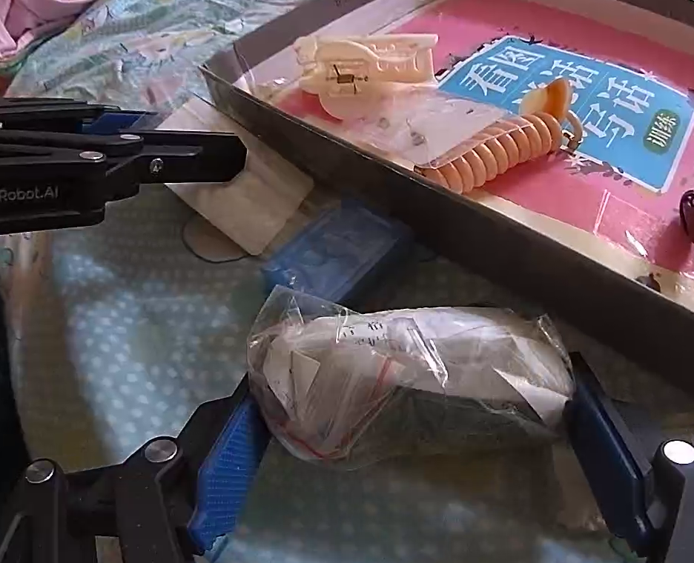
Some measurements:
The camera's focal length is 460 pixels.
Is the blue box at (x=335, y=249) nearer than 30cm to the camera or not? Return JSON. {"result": true}
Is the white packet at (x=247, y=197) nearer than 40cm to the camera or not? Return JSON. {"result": true}
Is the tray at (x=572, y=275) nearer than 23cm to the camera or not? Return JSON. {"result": true}
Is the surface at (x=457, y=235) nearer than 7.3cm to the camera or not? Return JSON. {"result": false}
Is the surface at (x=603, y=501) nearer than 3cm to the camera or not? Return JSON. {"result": false}
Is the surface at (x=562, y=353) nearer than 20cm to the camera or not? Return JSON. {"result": true}
